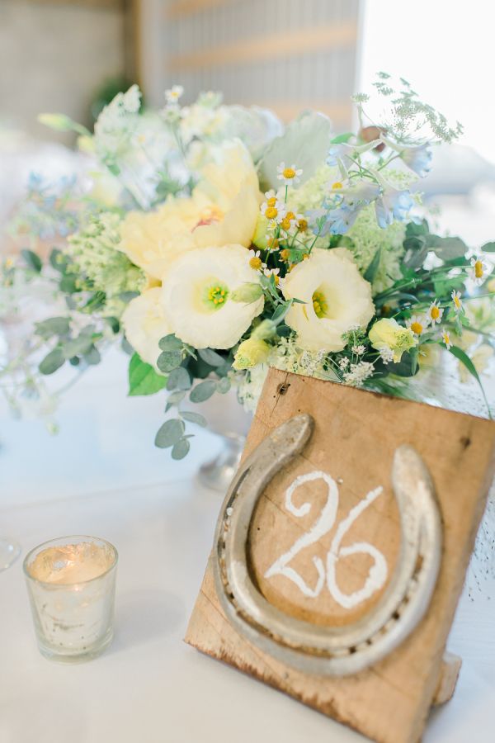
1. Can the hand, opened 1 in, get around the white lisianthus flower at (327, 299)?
no
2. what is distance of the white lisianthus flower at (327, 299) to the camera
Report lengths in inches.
25 in
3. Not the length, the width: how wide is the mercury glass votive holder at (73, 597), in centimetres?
5 cm
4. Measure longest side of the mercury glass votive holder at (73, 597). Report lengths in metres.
0.07 m
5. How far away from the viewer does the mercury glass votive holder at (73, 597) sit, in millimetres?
550 mm
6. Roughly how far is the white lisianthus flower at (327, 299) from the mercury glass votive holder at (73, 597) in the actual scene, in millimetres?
231 mm
